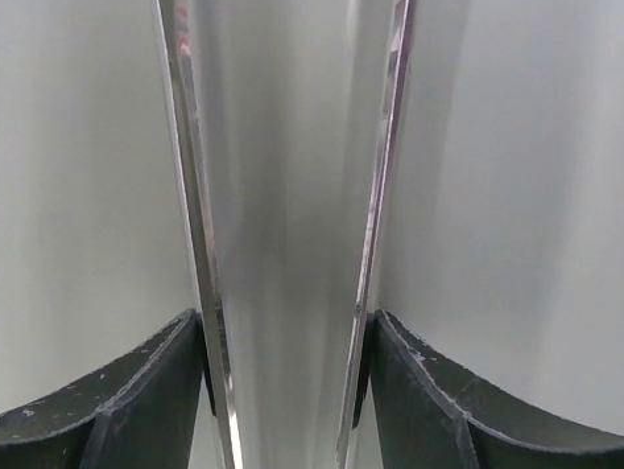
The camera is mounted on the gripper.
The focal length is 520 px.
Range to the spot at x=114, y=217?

About 6.3 inches.

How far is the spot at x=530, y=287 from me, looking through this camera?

About 5.7 inches.

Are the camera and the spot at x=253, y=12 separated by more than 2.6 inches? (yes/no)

Yes.

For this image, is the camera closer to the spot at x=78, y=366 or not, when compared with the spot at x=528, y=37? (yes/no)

No.

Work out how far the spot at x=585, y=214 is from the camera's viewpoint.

About 5.6 inches.

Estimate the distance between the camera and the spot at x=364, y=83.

About 5.7 inches.

